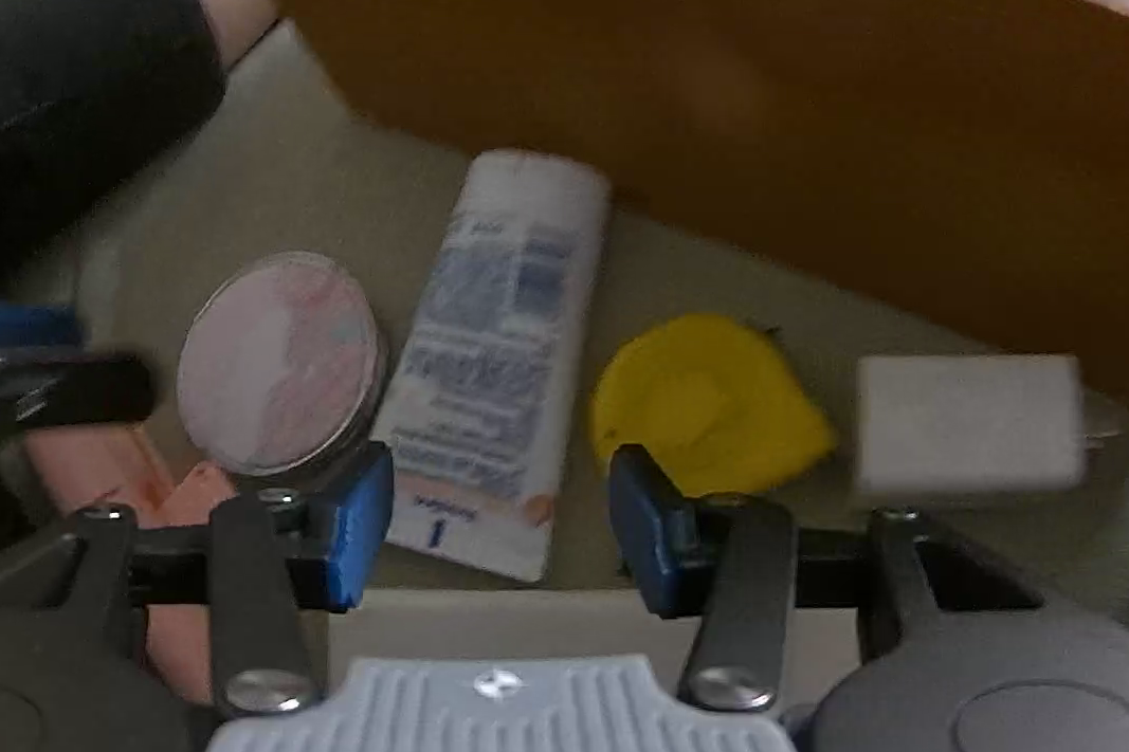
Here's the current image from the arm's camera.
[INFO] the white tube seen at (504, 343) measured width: 1.6in
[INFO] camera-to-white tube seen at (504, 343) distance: 6.9in
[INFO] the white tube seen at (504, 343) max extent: 3.9in
